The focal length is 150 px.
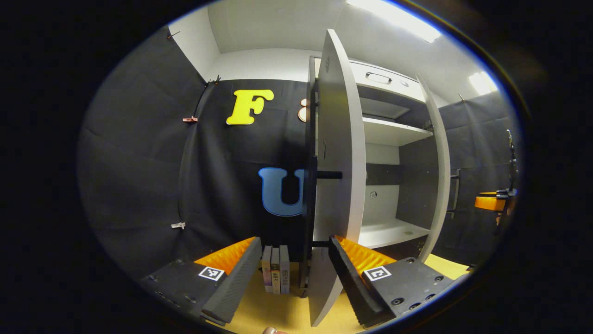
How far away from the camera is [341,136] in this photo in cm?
17.7

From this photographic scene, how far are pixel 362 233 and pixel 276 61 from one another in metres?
1.536

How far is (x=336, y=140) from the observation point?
0.202m

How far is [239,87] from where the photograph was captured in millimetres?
842

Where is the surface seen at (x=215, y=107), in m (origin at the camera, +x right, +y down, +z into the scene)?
(-0.523, -0.452, 0.780)

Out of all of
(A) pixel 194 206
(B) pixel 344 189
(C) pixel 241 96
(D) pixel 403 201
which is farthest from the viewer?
(C) pixel 241 96

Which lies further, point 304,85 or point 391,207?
point 304,85

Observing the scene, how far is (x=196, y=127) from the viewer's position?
72.3 cm

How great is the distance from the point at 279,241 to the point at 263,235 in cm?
11.0

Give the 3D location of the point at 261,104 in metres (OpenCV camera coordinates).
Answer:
(-0.222, -0.476, 0.866)

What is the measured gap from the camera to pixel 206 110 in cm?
76.2

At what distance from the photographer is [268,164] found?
2.782 ft

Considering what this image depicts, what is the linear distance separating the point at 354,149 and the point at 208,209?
0.883 meters

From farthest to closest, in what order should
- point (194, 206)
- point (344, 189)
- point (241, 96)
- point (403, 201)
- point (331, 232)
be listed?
point (241, 96) → point (194, 206) → point (403, 201) → point (331, 232) → point (344, 189)

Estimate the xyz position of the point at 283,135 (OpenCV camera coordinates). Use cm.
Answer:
(-7.4, -23.0, 86.7)

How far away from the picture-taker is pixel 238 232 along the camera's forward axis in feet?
2.597

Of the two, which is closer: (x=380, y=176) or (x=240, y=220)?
(x=380, y=176)

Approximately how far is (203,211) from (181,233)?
9.04 inches

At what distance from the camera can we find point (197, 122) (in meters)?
0.725

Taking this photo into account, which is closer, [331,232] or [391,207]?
[331,232]

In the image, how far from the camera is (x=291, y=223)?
0.856 m

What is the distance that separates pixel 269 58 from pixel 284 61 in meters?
0.151

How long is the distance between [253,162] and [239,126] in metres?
0.270
